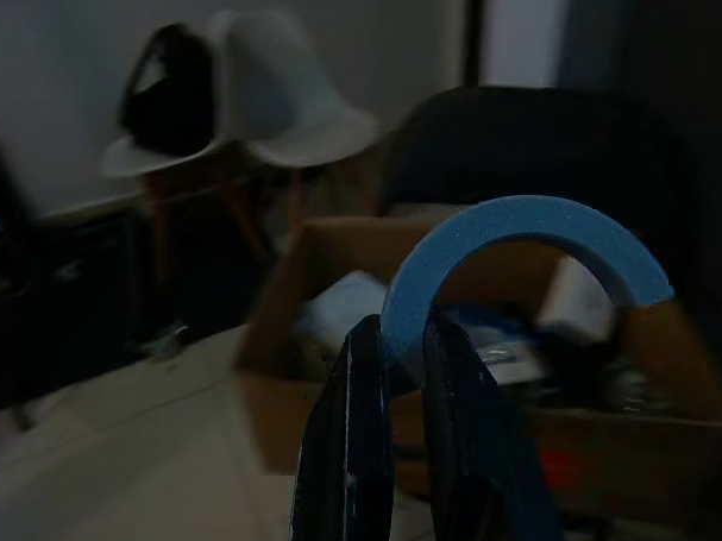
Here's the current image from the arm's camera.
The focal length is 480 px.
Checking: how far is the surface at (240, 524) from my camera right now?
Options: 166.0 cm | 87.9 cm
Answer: 87.9 cm
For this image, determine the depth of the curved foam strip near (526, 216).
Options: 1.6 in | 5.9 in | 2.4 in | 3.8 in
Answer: 3.8 in
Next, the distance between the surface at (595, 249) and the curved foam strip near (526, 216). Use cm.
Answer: 1.5 cm
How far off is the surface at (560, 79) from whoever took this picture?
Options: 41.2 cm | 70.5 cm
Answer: 70.5 cm
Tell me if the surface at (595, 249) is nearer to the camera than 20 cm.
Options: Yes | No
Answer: Yes
